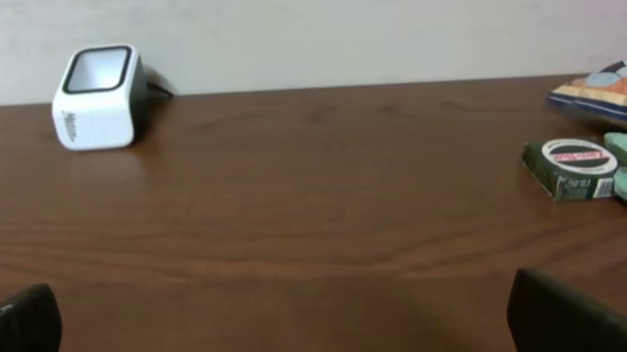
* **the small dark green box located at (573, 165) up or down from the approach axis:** down
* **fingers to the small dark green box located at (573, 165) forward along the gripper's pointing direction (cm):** 26.7
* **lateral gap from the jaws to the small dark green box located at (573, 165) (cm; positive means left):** -25.3
